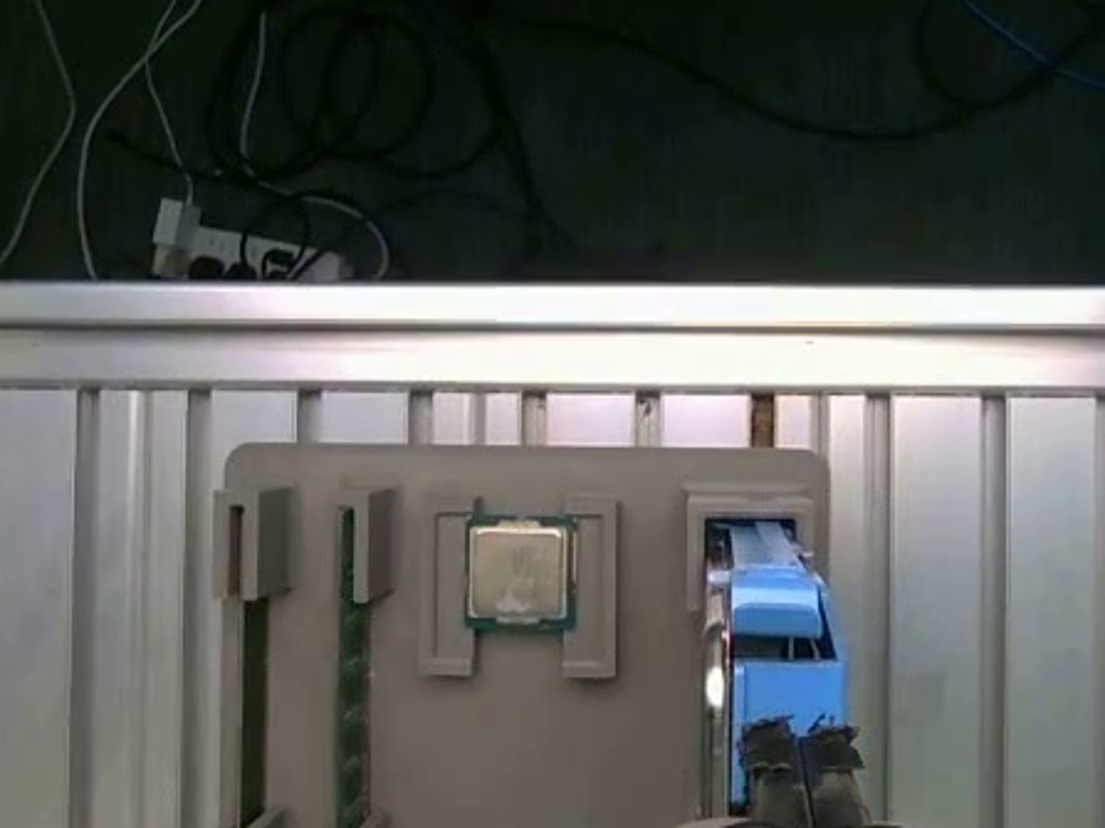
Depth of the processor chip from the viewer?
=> That's 12.5 inches.
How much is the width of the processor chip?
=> I'd estimate 1.3 inches.
